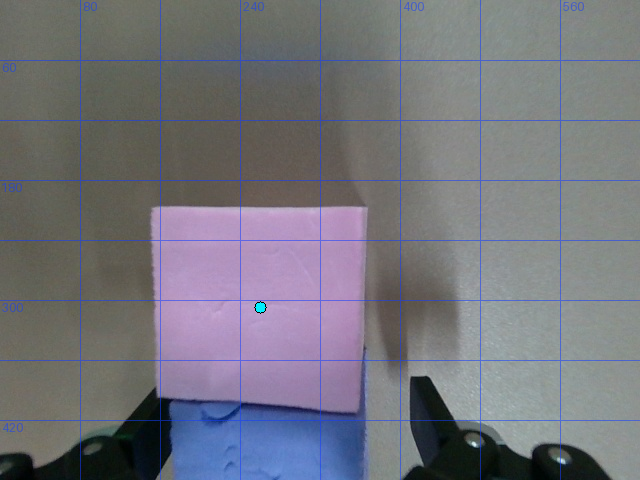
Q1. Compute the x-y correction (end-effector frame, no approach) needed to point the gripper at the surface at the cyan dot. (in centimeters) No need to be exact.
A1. It needs 1 cm to the left and 5 cm up.

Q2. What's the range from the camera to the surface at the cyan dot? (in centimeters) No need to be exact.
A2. Approximately 11 cm.

